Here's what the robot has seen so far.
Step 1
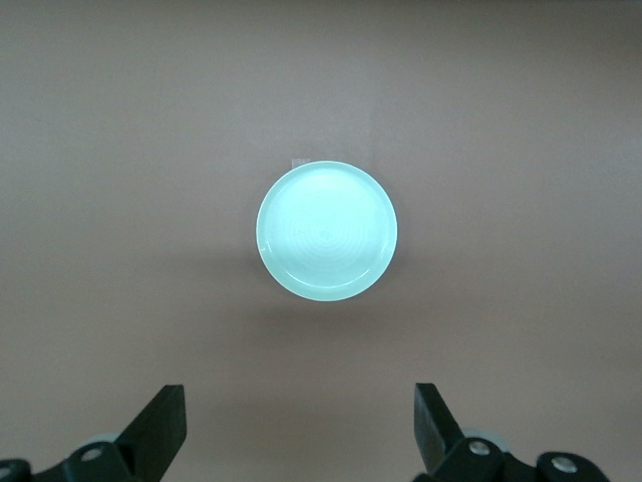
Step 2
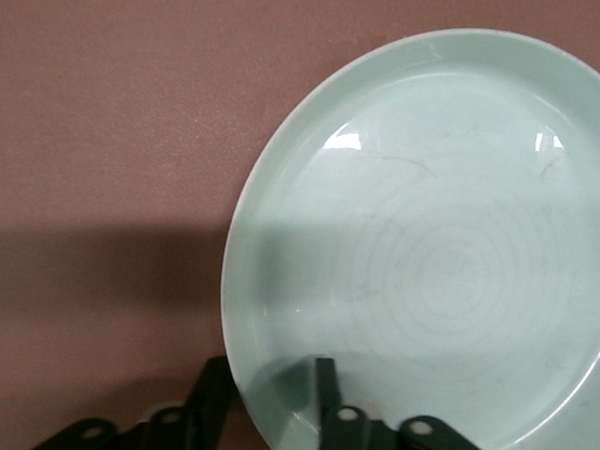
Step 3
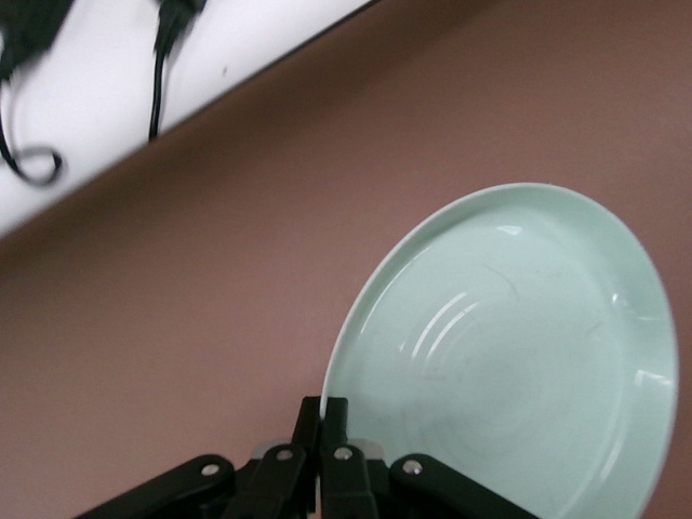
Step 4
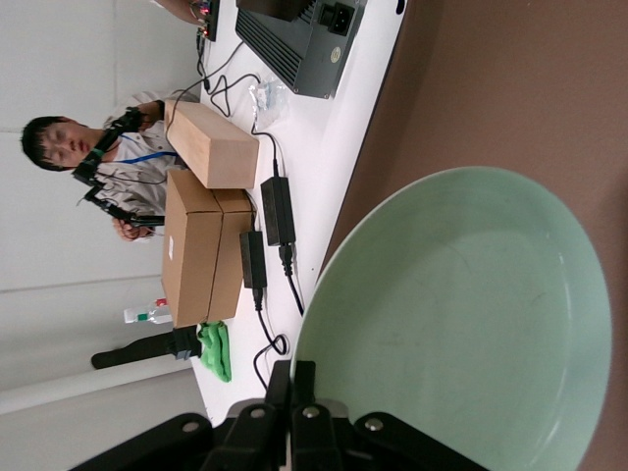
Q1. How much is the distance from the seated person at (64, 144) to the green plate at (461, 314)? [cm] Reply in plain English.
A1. Between the seated person at (64, 144) and the green plate at (461, 314), the distance is 162.5 centimetres.

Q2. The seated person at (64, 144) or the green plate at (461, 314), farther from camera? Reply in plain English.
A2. Of the seated person at (64, 144) and the green plate at (461, 314), the one farther from the camera is the seated person.

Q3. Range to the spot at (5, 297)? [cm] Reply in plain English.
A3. The spot at (5, 297) lies at roughly 185.8 centimetres from the camera.

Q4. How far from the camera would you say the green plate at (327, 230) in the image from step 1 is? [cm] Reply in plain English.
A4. Measured from the camera, the green plate at (327, 230) in the image from step 1 is 52.3 centimetres away.

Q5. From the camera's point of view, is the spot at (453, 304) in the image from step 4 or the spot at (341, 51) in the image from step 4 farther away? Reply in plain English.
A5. Ranking the spot at (341, 51) in the image from step 4 and the spot at (453, 304) in the image from step 4 by depth, the farther comes out as the spot at (341, 51) in the image from step 4.

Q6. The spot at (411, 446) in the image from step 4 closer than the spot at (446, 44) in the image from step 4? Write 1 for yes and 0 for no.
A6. 1

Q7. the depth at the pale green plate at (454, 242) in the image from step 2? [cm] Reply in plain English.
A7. The picture puts the pale green plate at (454, 242) in the image from step 2 at a depth of 16.5 centimetres.

